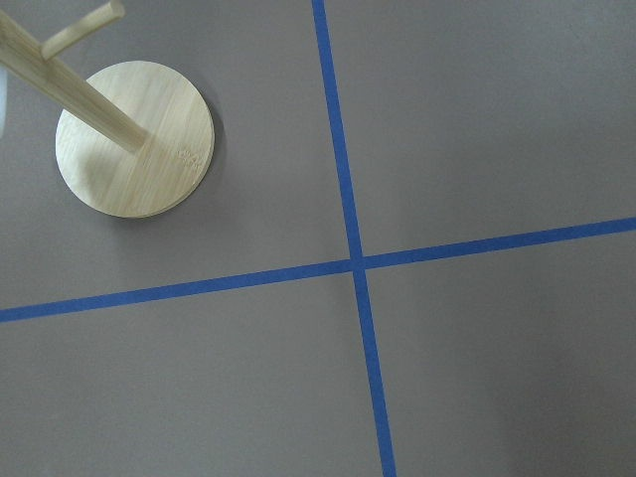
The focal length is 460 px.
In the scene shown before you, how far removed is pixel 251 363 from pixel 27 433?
0.187 m

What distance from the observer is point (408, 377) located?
13.91 inches

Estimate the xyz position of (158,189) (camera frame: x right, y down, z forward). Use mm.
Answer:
(-125, -41, 362)

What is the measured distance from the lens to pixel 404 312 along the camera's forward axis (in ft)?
1.175

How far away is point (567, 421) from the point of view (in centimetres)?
34.5

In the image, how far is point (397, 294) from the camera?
0.360 metres

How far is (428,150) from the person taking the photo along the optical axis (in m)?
0.369

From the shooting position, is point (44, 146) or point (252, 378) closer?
point (252, 378)

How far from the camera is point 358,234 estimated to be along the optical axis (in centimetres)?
36.5

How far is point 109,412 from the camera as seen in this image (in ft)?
1.185

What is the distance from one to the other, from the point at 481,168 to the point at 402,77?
0.319 ft

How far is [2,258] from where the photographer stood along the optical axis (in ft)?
1.236

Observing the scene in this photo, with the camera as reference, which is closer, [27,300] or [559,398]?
[559,398]

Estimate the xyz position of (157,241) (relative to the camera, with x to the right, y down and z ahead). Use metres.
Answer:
(-0.129, 0.001, 0.372)

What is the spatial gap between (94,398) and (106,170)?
180 mm

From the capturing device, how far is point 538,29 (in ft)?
1.228

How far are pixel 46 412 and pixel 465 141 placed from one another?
0.396m

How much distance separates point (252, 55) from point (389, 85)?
115 mm

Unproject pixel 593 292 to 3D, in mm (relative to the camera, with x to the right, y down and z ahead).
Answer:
(211, 39, 353)

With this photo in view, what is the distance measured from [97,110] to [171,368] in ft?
0.645
